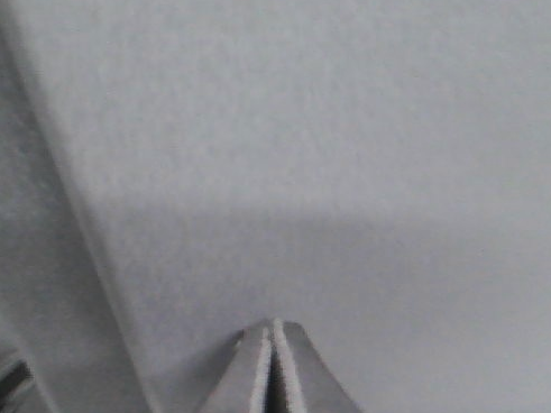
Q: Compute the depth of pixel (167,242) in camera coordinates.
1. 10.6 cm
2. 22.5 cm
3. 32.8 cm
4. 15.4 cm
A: 1.
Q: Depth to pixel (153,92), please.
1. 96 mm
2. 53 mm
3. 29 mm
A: 1.
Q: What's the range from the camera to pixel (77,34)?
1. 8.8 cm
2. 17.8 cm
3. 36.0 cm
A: 1.
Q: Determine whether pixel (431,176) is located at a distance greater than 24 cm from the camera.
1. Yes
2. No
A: 2.
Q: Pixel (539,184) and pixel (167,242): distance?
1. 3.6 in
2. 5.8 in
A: 1.
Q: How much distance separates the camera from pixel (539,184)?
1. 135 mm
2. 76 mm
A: 1.
